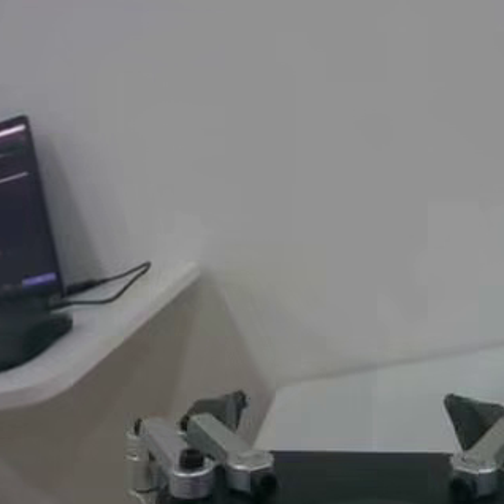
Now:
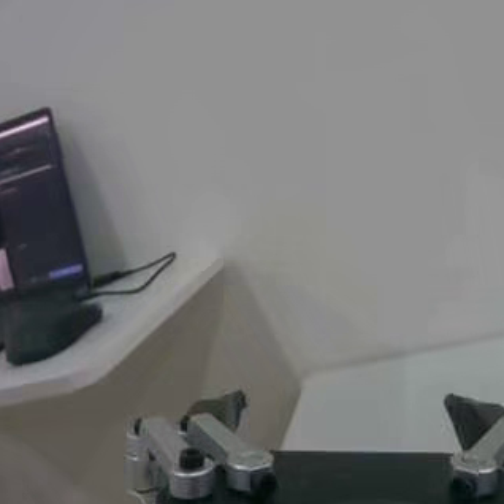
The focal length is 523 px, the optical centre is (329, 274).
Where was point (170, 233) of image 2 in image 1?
[143, 243]
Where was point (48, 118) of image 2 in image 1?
[25, 125]
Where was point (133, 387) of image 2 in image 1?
[105, 396]
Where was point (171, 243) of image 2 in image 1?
[145, 252]
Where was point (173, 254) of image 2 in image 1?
[148, 263]
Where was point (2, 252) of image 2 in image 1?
out of view
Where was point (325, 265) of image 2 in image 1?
[298, 278]
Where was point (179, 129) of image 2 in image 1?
[156, 141]
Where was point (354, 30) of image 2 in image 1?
[329, 51]
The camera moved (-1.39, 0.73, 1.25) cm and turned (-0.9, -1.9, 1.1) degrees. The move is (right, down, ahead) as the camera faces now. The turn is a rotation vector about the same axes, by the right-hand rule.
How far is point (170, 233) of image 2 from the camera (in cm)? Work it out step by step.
Match in image 1: (143, 243)
Lens distortion: small
Corrected for the turn = (143, 243) rotated by (0.9, 1.9, -1.1) degrees = (162, 239)
Parallax in x = 162 - 170 = -8 px, too small to triangulate
Depth ≈ 73.8 cm
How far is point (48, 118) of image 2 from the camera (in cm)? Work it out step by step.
Match in image 1: (25, 125)
Lens distortion: small
Corrected for the turn = (25, 125) rotated by (0.9, 1.9, -1.1) degrees = (44, 125)
Parallax in y = 125 - 118 = 7 px, too small to triangulate
Depth ≈ 68.9 cm
